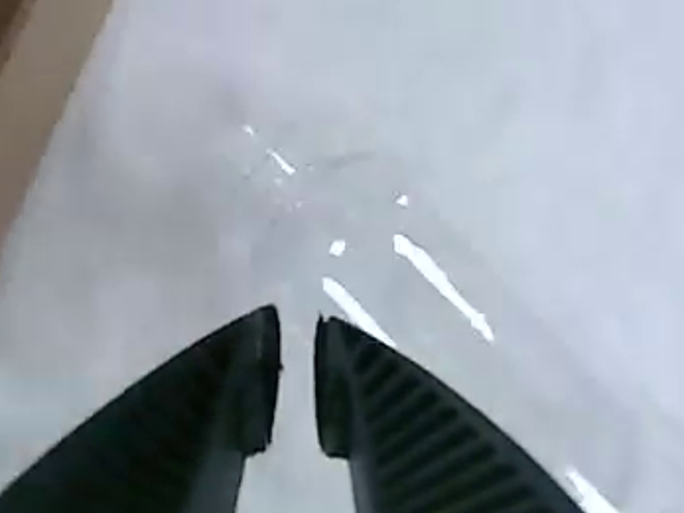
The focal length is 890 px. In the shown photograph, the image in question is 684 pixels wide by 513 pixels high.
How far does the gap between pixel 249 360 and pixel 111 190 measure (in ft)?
0.233

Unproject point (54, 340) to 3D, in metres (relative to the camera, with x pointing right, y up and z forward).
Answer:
(-0.058, -0.017, 0.180)

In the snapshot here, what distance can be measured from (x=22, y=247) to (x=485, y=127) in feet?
0.324

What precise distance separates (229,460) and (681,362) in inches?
4.58

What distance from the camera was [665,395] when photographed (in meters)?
0.191

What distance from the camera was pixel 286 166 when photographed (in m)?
0.184

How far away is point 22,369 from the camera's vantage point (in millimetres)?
180

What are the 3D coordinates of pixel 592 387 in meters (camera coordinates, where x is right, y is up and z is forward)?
(0.053, -0.028, 0.189)

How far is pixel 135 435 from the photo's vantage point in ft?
0.348

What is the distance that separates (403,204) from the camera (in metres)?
0.186

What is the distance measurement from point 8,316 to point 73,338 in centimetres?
1.4

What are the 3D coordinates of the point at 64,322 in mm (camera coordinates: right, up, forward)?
(-56, -13, 180)

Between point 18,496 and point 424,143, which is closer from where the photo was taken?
point 18,496

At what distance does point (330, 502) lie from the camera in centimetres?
18.6

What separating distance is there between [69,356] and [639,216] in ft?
0.402

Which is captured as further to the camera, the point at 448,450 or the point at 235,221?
the point at 235,221

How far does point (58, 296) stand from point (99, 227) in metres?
0.016

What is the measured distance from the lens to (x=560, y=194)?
189mm

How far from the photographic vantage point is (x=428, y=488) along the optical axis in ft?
0.325

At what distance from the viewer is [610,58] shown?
0.190 metres
